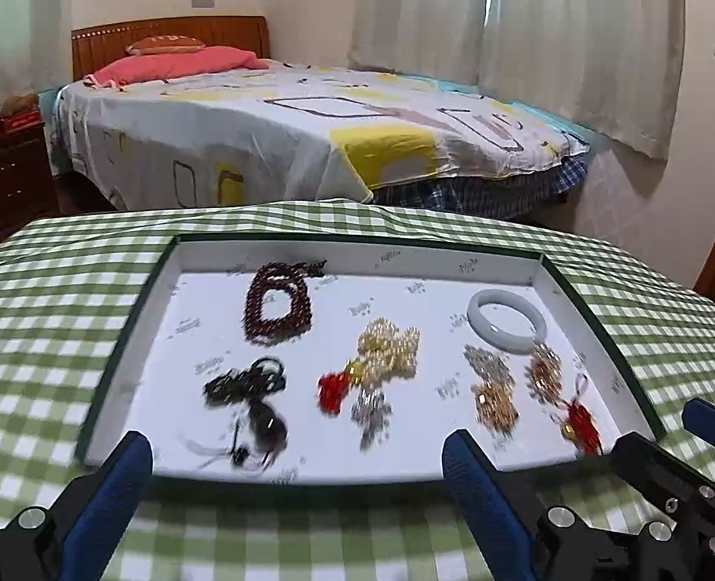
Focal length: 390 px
Seen from the camera, the dark wooden nightstand at [11, 174] lies at a depth of 1274 mm.
Looking through the camera, the red tassel at [583, 427] is about 208 mm away.
The range from the camera to the bed at [298, 123] is 531 mm.
Relative to the camera, the shallow white tray at [362, 254] sits at a depth of 323 mm.
distance from the spot at pixel [510, 461] to the red charm at [333, 392] is roughly 111 mm
